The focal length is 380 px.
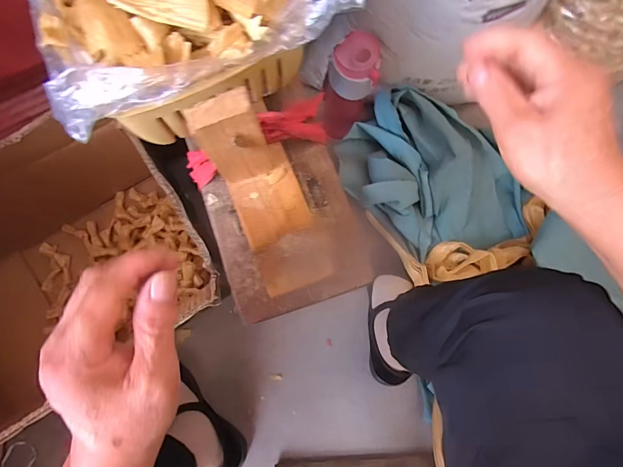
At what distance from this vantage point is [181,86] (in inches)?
9.71

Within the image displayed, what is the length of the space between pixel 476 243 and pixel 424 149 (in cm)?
19.3

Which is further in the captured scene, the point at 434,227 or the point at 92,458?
the point at 434,227

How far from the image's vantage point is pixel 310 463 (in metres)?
0.62

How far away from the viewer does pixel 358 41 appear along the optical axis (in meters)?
0.55

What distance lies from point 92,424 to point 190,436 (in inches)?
15.48

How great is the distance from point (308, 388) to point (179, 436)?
0.742 feet

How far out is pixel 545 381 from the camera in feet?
0.82

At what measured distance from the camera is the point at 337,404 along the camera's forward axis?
2.140 feet

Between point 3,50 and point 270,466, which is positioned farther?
point 270,466

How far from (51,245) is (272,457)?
1.749 feet

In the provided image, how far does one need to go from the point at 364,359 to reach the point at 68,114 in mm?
569

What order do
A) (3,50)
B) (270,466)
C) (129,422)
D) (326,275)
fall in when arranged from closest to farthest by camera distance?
1. (129,422)
2. (326,275)
3. (3,50)
4. (270,466)

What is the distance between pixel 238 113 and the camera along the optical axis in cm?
24.1

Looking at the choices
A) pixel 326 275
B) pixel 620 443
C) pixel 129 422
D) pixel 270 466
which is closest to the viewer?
pixel 129 422

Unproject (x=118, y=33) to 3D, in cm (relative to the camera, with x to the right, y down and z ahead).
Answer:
(-13.3, -13.7, 25.6)

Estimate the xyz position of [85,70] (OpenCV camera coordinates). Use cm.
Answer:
(-14.3, -10.3, 23.5)

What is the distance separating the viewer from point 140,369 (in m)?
0.20

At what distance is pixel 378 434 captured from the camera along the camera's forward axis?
0.64 metres

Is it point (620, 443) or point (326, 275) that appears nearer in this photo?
point (620, 443)

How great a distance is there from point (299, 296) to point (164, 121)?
0.18m

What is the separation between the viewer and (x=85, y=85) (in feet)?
0.79

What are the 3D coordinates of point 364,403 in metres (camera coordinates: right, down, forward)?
(0.089, 0.288, 0.651)
